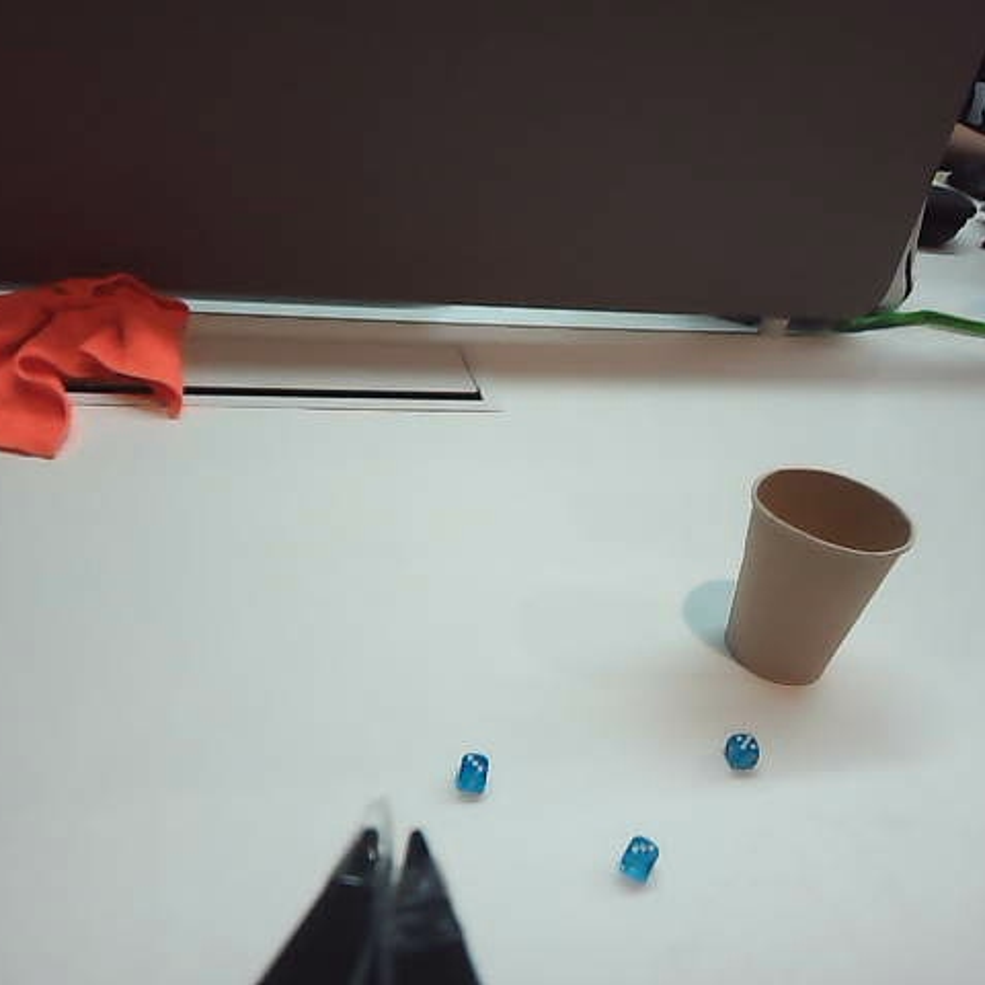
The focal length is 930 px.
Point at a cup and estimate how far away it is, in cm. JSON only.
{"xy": [805, 548], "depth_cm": 43.4}
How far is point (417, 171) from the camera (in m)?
0.71
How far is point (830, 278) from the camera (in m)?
0.86
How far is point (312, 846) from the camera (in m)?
0.36
